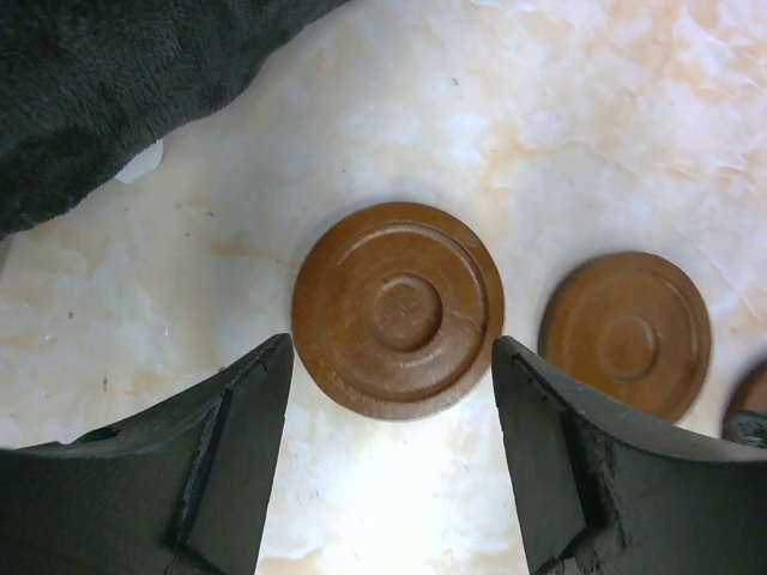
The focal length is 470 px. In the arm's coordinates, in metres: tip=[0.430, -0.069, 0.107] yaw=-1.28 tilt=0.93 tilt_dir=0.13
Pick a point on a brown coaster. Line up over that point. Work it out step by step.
Brown coaster: at (398, 296)
Spot straight below the gripper: (358, 334)
Error right in the image ≈ 0.020 m
Error up in the image ≈ 0.019 m
Image right, in the arm's axes = (cos(yaw), sin(yaw)) = (cos(-1.28), sin(-1.28)) = (0.287, -0.958)
Image up, in the arm's axes = (-sin(yaw), cos(yaw)) = (0.958, 0.287)
Move = error right × image right + error up × image up = 0.020 × (0.287, -0.958) + 0.019 × (0.958, 0.287) = (0.024, -0.014) m
New position = tip + move = (0.430, -0.069) + (0.024, -0.014) = (0.454, -0.083) m
Length of the move = √(0.024² + (-0.014)²) = 0.028 m
Already lined up (within 0.02 m)? 0.028 ≥ 0.02, so no
